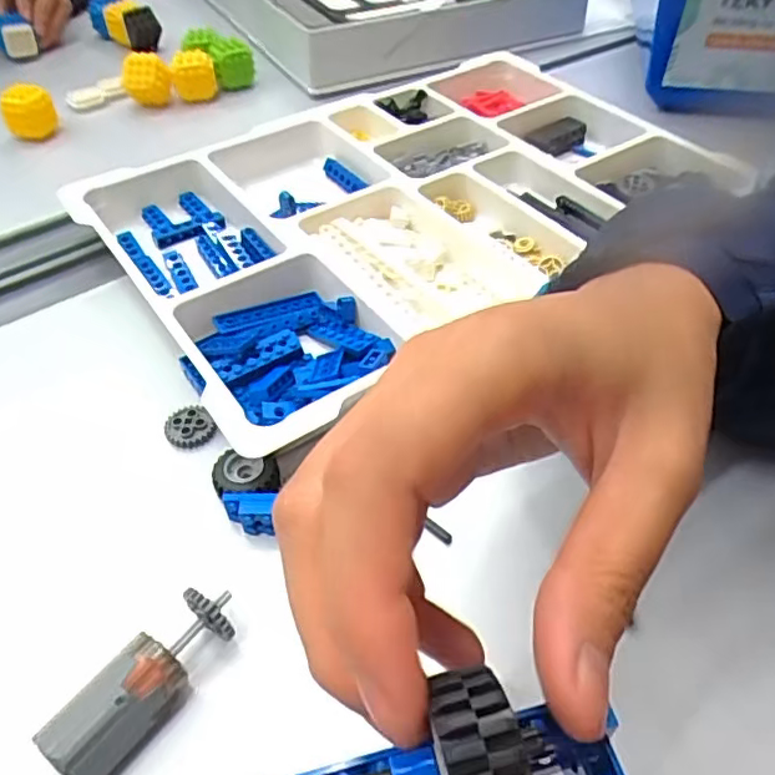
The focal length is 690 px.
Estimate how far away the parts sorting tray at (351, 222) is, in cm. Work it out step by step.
Edge pixels: (224, 438), (733, 156)
Real size ≈ 38.1 cm
Apparent size = √((733 − 224)² + (438 − 156)²) = 582 px
Distance from the camera = focal length × real size ÷ apparent size = 690 × 38.1 ÷ 582 = 45.2 cm
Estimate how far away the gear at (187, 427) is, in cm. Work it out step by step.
Edge pixels: (164, 427), (217, 427)
Real size ≈ 2.6 cm
Apparent size = 217 − 164 = 53 px
Distance from the camera = focal length × real size ÷ apparent size = 690 × 2.6 ÷ 53 = 33.8 cm
